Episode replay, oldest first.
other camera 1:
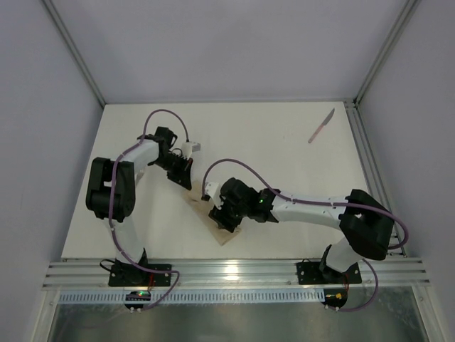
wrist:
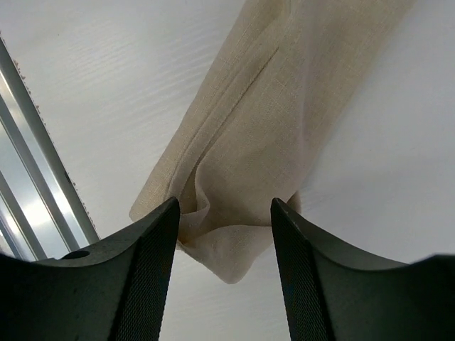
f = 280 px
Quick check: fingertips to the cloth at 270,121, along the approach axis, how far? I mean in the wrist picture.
It's 4.3 cm.
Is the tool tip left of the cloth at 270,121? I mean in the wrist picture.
Yes
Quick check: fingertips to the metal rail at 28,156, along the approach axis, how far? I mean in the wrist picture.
The metal rail at 28,156 is 5.6 cm ahead.
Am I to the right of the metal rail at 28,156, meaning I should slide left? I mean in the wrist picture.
Yes
